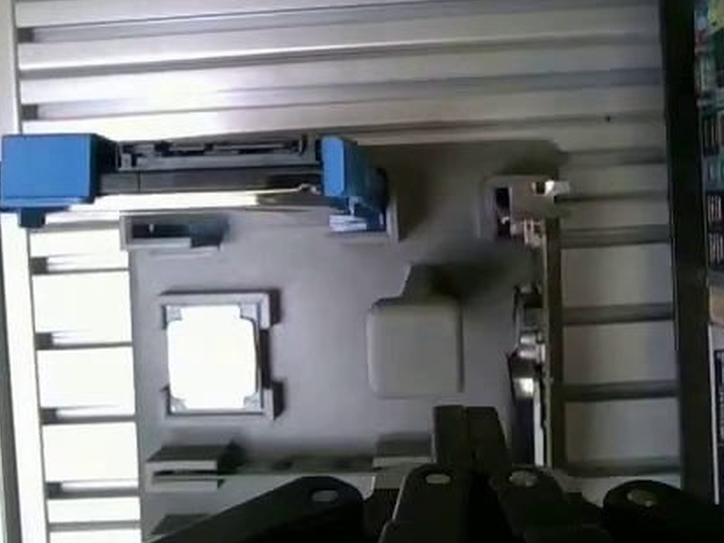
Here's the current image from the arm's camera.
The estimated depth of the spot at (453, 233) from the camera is 0.340 m.
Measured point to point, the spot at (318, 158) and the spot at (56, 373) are 0.248 m apart.
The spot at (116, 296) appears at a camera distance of 0.369 m.
